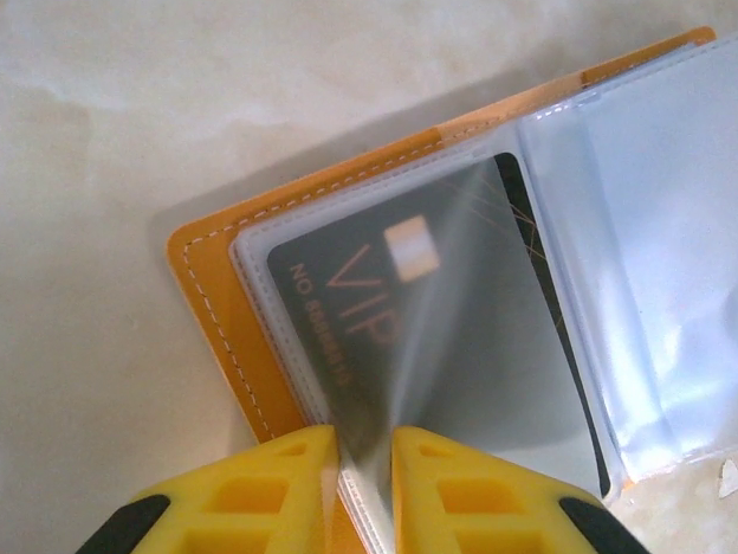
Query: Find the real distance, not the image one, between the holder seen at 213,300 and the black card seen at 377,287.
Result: approx. 31 mm
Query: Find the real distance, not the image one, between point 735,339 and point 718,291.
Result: approx. 14 mm
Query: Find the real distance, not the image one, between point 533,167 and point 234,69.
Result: approx. 62 mm
